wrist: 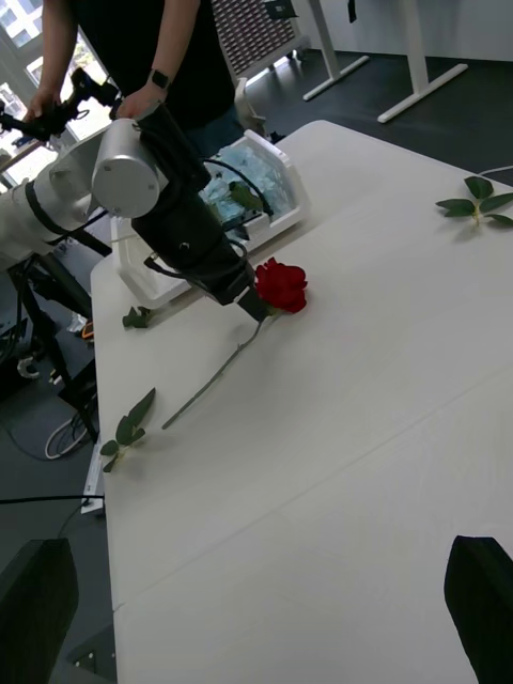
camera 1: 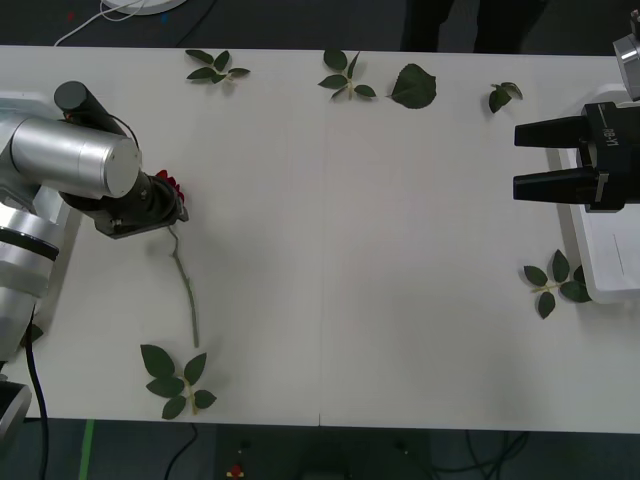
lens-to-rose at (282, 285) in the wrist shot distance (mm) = 623
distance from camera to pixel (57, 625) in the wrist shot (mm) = 94
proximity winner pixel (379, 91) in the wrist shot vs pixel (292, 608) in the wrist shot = pixel (292, 608) in the wrist shot
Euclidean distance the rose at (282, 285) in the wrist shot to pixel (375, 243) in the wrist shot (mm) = 173
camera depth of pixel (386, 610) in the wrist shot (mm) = 349
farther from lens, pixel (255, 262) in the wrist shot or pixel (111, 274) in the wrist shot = pixel (111, 274) in the wrist shot
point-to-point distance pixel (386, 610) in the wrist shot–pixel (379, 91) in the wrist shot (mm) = 3268
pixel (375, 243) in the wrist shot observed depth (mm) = 665
